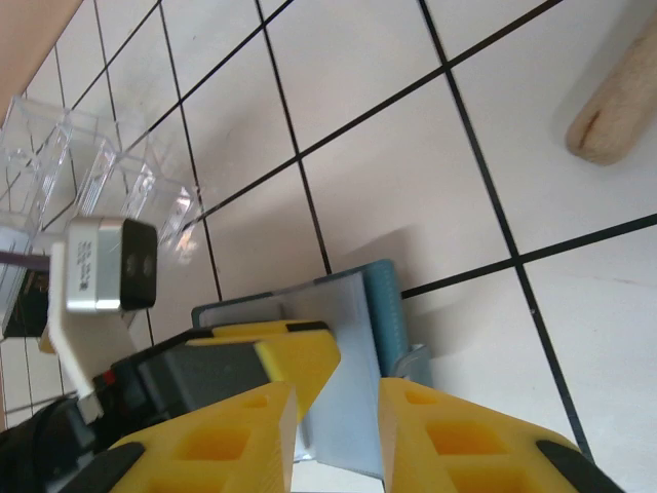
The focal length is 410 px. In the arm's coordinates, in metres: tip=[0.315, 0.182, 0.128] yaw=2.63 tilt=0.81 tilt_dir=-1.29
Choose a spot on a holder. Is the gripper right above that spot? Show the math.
Holder: at (385, 298)
Where the gripper would land: (488, 337)
Error right in the picture ≈ -0.037 m
Error up in the picture ≈ 0.019 m
Picture right, in the arm's axes = (cos(yaw), sin(yaw)) = (cos(2.63), sin(2.63)) = (-0.872, 0.490)
Picture up, in the arm's axes = (-sin(yaw), cos(yaw)) = (-0.490, -0.872)
Move = error right × picture right + error up × picture up = -0.037 × (-0.872, 0.490) + 0.019 × (-0.490, -0.872) = (0.023, -0.035) m
New position = tip + move = (0.315, 0.182) + (0.023, -0.035) = (0.338, 0.147) m
Distance to move = √(0.023² + (-0.035)²) = 0.042 m
Lined up (within 0.02 m)? 0.042 ≥ 0.02, so no
